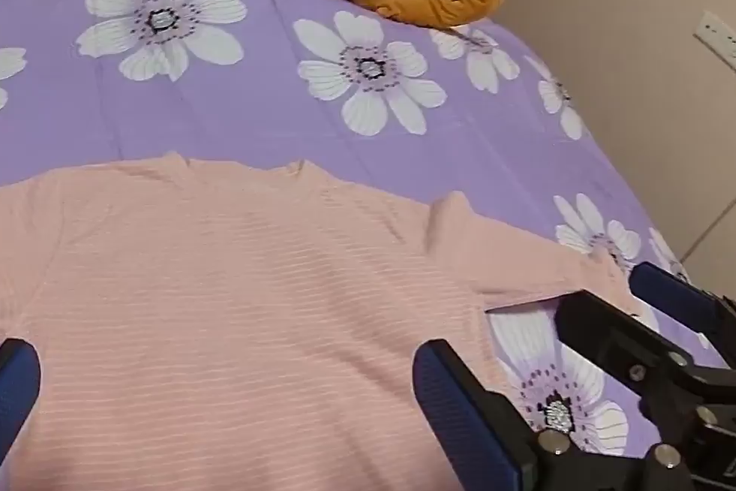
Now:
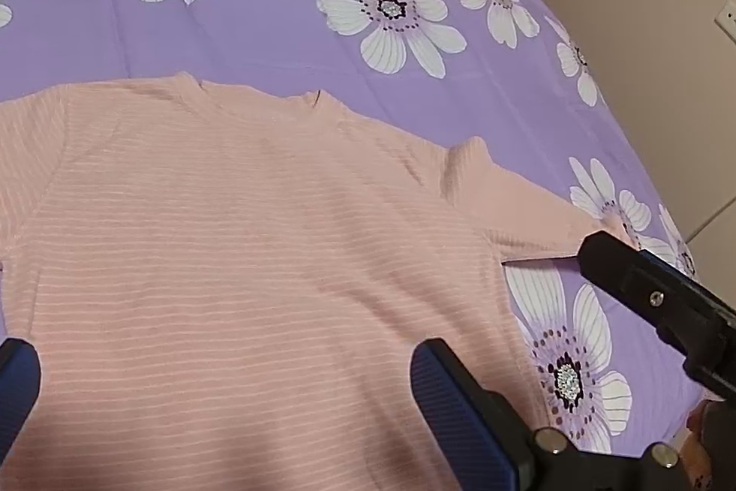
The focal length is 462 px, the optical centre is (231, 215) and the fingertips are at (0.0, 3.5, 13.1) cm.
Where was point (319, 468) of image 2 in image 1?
out of view
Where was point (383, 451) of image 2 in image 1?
out of view
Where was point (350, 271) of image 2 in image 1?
[334, 333]
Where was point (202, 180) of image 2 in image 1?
[192, 256]
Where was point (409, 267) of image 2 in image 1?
[391, 325]
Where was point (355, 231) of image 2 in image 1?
[338, 295]
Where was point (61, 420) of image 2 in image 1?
[71, 480]
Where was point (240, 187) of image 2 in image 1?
[228, 261]
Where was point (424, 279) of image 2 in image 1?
[406, 335]
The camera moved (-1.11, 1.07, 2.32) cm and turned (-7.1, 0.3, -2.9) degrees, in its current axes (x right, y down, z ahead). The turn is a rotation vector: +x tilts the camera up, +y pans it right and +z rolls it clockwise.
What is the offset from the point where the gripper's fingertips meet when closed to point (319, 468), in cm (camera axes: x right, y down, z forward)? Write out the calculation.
In image 1: out of view, so can't triangulate
Estimated depth: about 21.1 cm
Right of the camera: about 4.6 cm
Down from the camera: about 13.2 cm
Offset = (right, down, depth) - fingertips = (4.6, 13.2, 21.1) - (0.0, 3.5, 13.1) = (4.6, 9.7, 8.0) cm
If I closed now, would that point be between the fingertips? no
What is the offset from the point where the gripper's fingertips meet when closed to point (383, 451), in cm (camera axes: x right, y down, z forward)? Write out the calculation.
In image 1: out of view, so can't triangulate
Estimated depth: about 22.4 cm
Right of the camera: about 8.5 cm
Down from the camera: about 13.2 cm
Offset = (right, down, depth) - fingertips = (8.5, 13.2, 22.4) - (0.0, 3.5, 13.1) = (8.5, 9.7, 9.3) cm
If I closed now, would that point be between the fingertips? no
